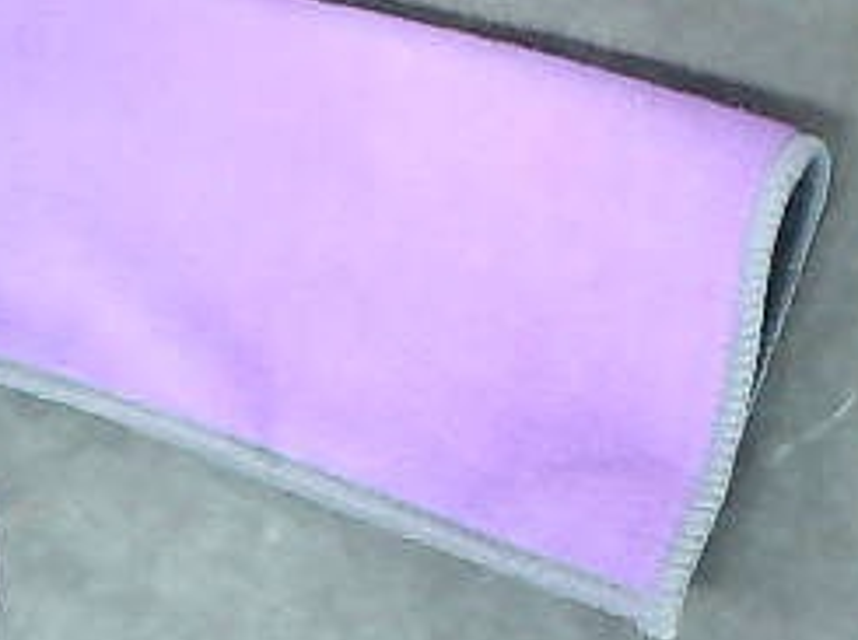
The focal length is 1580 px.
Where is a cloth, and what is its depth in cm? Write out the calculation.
Pixel: (316, 253)
Edges: (225, 464), (387, 5)
Size in the image = √((387 − 225)² + (464 − 5)²) = 487 px
True size ≈ 11.4 cm
Depth = focal length × true size / size in the image = 1580 × 11.4 / 487 = 37.0 cm
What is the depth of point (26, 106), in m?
0.40
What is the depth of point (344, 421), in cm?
36.2
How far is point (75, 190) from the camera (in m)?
0.40
